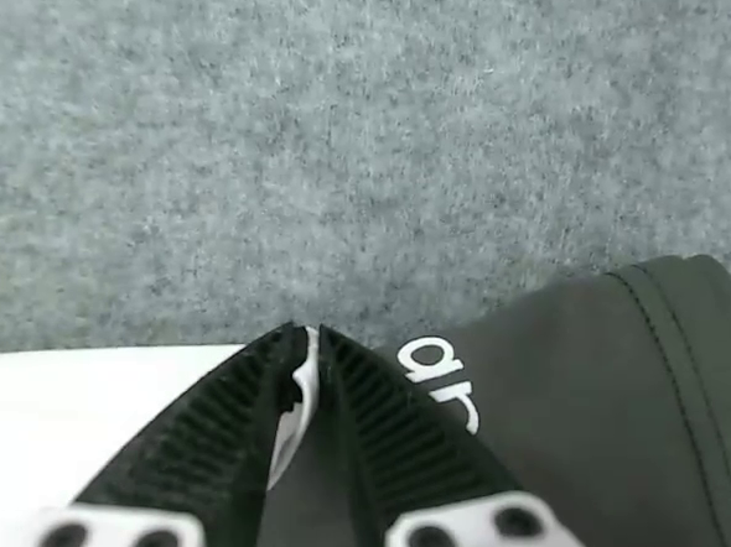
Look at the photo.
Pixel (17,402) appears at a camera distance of 127 millimeters.
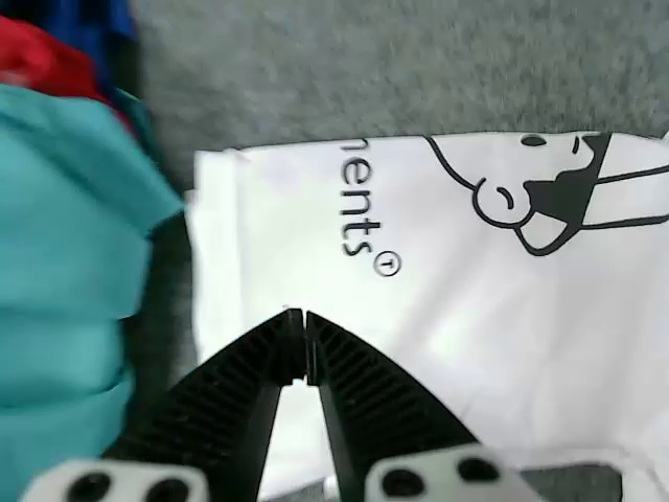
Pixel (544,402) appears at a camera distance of 211 millimeters.
